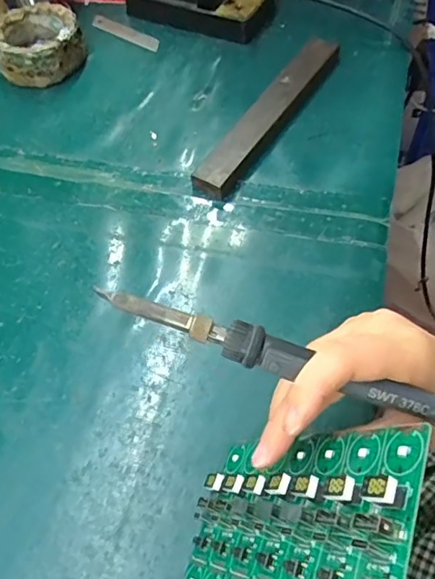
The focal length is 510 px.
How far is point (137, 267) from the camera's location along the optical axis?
391mm

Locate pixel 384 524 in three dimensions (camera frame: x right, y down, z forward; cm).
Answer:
(5.7, 8.0, 17.4)

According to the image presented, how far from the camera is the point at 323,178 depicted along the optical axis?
0.423 m

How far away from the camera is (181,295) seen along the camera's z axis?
0.376m

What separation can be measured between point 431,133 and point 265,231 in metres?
0.736

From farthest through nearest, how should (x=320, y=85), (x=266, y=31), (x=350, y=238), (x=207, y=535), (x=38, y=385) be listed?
(x=266, y=31) > (x=320, y=85) > (x=350, y=238) > (x=38, y=385) > (x=207, y=535)

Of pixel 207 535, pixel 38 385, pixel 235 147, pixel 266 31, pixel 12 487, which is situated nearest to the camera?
pixel 207 535

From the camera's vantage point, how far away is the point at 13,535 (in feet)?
0.963

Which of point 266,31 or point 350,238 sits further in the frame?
point 266,31

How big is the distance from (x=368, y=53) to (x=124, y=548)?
47.4cm

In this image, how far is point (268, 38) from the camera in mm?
530

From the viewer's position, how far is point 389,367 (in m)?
0.218

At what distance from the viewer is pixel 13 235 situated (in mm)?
411

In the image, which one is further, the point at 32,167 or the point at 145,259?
the point at 32,167

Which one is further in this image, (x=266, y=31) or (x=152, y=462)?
(x=266, y=31)

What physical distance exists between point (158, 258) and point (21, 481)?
181 millimetres

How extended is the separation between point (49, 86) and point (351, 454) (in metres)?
0.461

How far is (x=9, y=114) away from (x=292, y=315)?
0.345 meters

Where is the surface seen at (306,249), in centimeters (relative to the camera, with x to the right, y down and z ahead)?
(6.7, -3.0, 38.7)

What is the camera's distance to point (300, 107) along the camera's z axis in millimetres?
469

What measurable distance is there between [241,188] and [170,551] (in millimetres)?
272

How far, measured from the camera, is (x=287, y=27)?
20.91 inches

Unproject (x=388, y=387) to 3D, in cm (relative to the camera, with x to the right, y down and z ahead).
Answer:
(7.4, 4.3, 22.3)
